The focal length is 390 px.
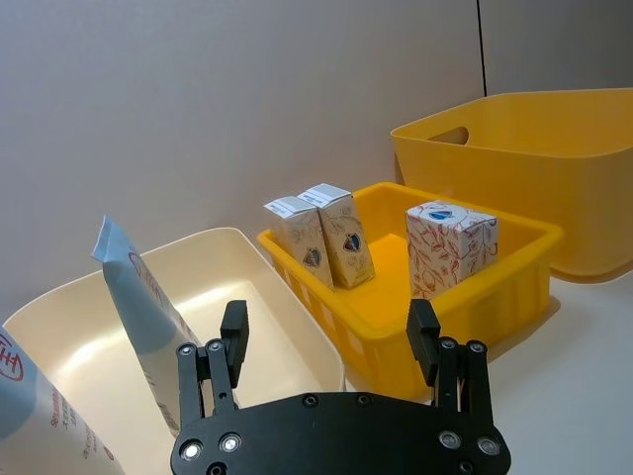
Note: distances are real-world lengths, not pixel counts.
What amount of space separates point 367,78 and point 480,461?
47.2 centimetres

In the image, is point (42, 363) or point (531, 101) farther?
point (531, 101)

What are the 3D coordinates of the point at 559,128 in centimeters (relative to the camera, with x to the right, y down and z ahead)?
(31.3, -14.3, 49.5)

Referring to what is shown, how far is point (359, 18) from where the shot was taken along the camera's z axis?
469 millimetres

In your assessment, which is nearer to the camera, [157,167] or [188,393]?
[188,393]

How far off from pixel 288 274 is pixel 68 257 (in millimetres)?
253

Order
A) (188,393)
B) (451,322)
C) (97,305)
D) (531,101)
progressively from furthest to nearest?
(531,101) > (97,305) > (451,322) > (188,393)

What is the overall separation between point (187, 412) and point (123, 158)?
0.356 m

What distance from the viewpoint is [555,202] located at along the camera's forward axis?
1.031 ft

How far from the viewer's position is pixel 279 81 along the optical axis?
45.5cm

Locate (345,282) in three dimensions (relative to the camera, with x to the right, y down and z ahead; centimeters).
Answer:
(3.2, 4.5, 40.7)

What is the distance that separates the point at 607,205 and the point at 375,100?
0.302 m

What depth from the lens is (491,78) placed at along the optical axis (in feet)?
1.867

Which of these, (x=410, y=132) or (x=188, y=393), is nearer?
(x=188, y=393)

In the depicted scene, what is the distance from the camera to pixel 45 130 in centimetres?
38.3

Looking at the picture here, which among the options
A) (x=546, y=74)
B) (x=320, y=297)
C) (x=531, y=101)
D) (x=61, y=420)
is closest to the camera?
(x=61, y=420)

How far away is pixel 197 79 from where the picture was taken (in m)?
0.421

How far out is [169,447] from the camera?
29.2cm

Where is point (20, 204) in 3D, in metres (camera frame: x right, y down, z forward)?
(-0.301, -0.036, 0.393)

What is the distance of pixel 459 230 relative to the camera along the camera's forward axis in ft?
0.847

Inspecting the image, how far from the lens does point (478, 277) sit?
0.863ft

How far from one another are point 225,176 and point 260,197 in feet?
0.168

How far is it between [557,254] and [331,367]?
238 millimetres
